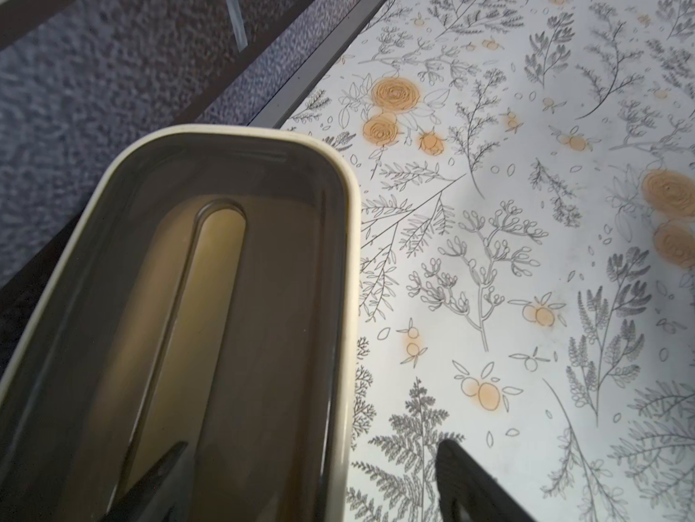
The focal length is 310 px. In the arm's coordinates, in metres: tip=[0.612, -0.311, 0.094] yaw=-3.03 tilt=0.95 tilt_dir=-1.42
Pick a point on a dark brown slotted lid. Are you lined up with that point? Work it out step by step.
Dark brown slotted lid: pixel (183, 345)
Going straight down, the gripper lands at: (311, 453)
Error right in the picture ≈ -0.047 m
Error up in the picture ≈ 0.034 m
Picture right, in the arm's axes = (cos(yaw), sin(yaw)) = (cos(-3.03), sin(-3.03)) = (-0.994, -0.111)
Picture up, in the arm's axes = (-sin(yaw), cos(yaw)) = (0.111, -0.994)
Move = error right × picture right + error up × picture up = -0.047 × (-0.994, -0.111) + 0.034 × (0.111, -0.994) = (0.050, -0.029) m
Goal = tip + move = (0.612, -0.311) + (0.050, -0.029) = (0.662, -0.340) m
Distance to move = √(0.050² + (-0.029)²) = 0.058 m
Lined up (within 0.02 m)? 0.058 ≥ 0.02, so no
